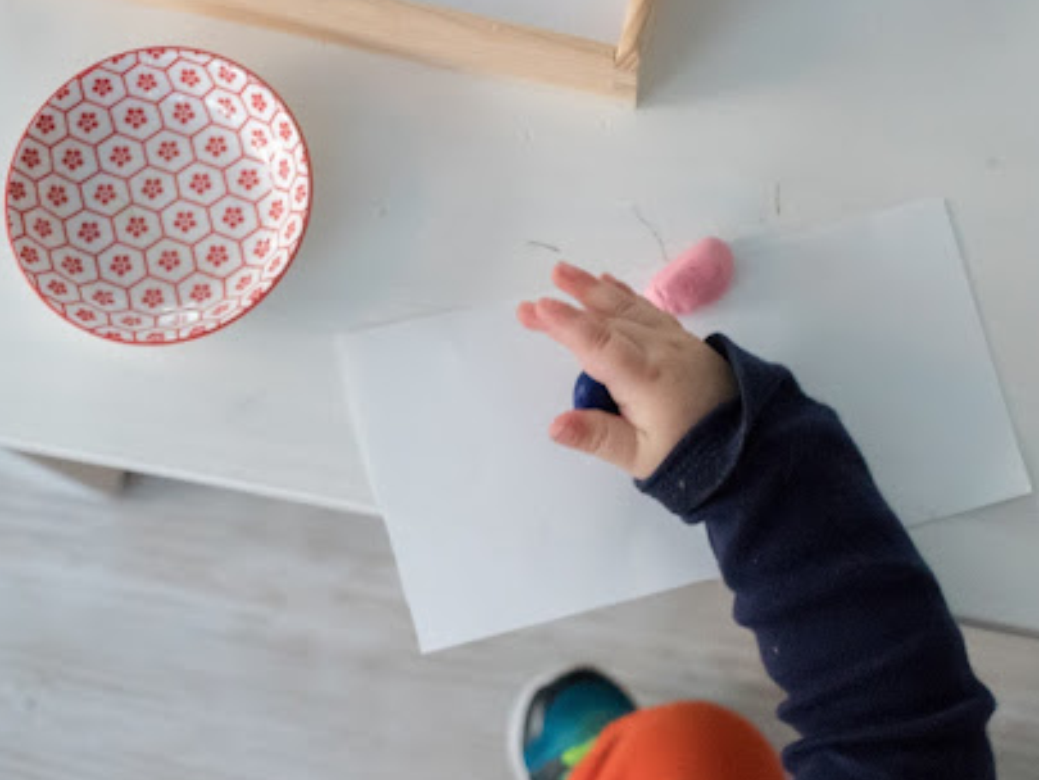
Question: What's the distance from my viewpoint to the white paper sheet?
Answer: ~560 millimetres.

Question: I want the depth gap: how far behind the red and white floral bowl near x=157, y=196 is the blue patterned shoe near x=560, y=735?
Answer: ~304 millimetres.

Question: Along the viewing direction, how far away is pixel x=116, y=3?
Answer: ~573 millimetres.

Question: camera to pixel x=434, y=406 distance pls
Answer: ~557 millimetres.

Question: How far does pixel x=988, y=434 lie from the point of view of this shot?
Answer: ~556 millimetres.

Question: how far away is pixel x=26, y=357 from the camera in this shot
Answer: ~552 millimetres.

